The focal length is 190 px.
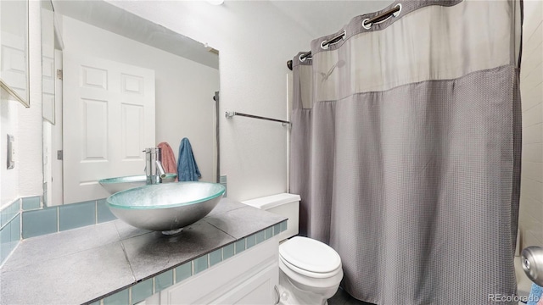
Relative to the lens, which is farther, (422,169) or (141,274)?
(422,169)

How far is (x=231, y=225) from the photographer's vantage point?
0.79 m

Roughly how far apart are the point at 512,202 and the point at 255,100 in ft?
4.99

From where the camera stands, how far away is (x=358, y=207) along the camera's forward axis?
1.21 m

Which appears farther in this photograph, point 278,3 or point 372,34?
point 278,3

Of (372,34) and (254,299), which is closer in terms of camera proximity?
(254,299)

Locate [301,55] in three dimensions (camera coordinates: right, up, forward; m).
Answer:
(0.27, 0.86, 1.66)

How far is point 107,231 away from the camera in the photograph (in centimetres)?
74

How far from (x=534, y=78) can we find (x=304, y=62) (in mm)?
1401

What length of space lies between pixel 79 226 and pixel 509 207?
1.85 metres

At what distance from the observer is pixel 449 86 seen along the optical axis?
0.99 m

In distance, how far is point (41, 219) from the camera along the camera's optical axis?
71 cm

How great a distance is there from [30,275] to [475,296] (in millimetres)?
1662

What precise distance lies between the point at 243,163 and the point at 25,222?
3.34 feet

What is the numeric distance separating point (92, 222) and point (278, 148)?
125cm

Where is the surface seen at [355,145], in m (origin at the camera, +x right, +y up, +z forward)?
(0.54, 0.05, 1.22)

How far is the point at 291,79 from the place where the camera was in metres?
1.77

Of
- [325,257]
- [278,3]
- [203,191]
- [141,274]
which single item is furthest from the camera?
[278,3]

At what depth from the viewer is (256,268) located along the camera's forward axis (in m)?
0.74

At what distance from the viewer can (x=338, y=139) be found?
4.39 ft

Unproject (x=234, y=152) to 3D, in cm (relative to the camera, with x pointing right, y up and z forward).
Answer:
(-27, 0, 136)

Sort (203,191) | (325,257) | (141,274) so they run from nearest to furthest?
(141,274) → (203,191) → (325,257)

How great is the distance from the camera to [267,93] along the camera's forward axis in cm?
158
